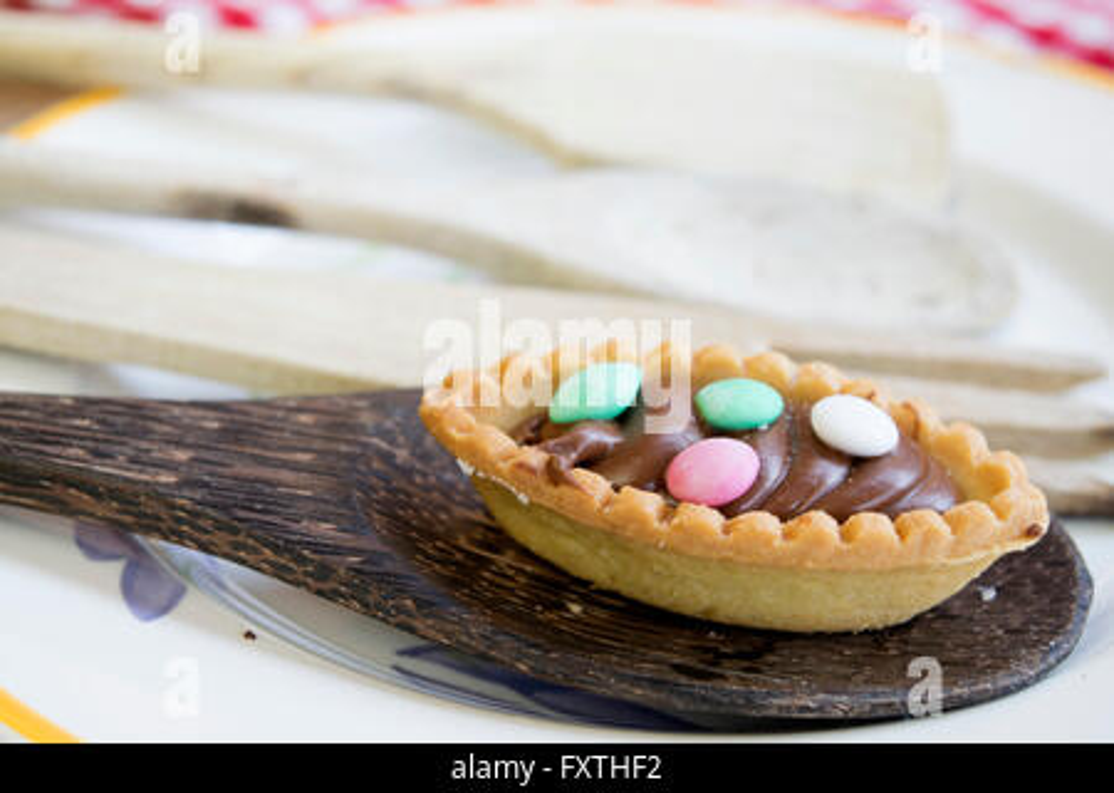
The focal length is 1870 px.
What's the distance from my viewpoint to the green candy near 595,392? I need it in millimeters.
Around 282 millimeters.

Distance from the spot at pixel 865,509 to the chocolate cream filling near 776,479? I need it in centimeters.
Around 1.4 centimeters.

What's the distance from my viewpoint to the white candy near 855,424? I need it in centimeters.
Around 27.3 centimeters.

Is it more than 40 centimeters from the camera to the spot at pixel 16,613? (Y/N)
N.

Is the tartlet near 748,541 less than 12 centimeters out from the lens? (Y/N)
N.

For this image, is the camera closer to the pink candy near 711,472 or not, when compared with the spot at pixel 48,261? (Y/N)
Y.

